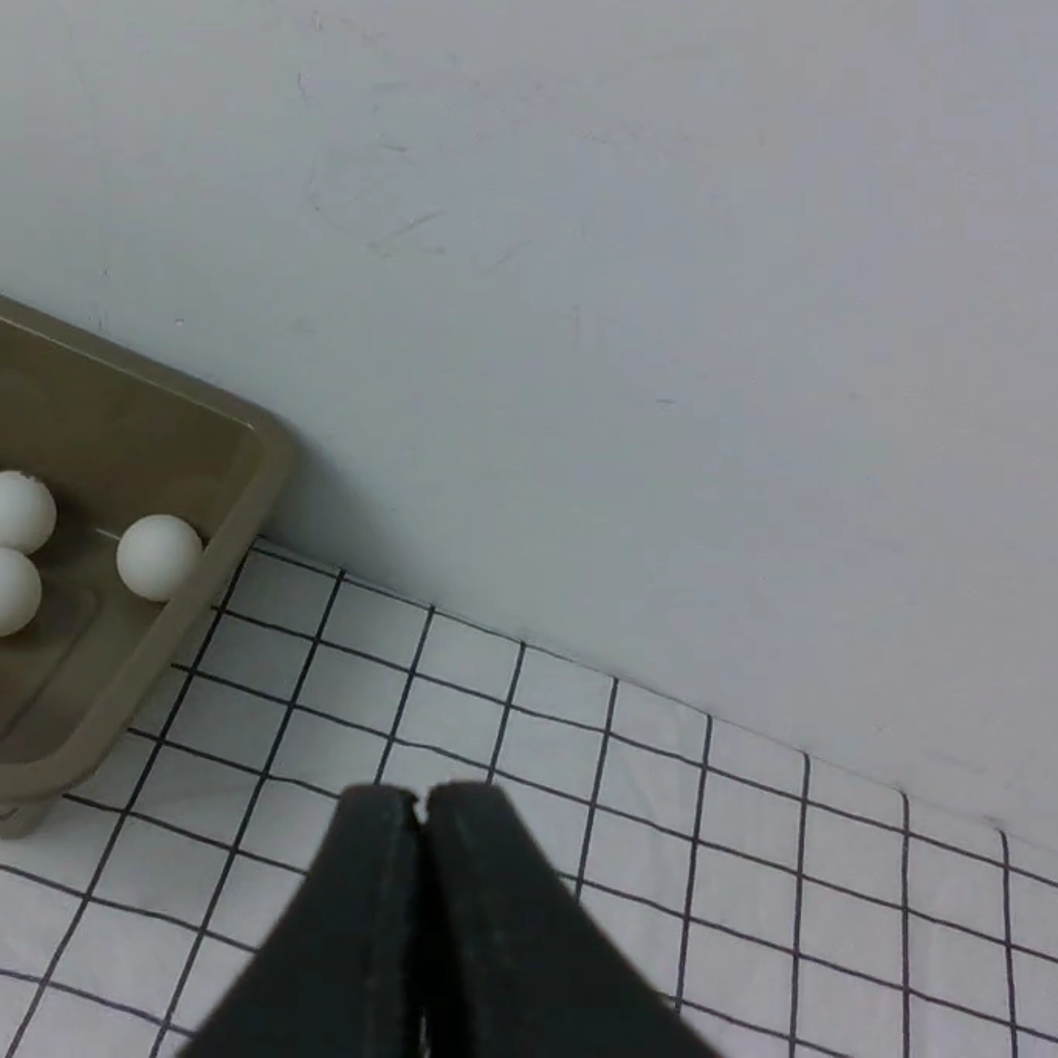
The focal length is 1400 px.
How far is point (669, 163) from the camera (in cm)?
50.1
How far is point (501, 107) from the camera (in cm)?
50.8
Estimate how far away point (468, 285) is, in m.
0.564
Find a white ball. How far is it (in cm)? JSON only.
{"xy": [157, 556], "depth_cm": 64.7}
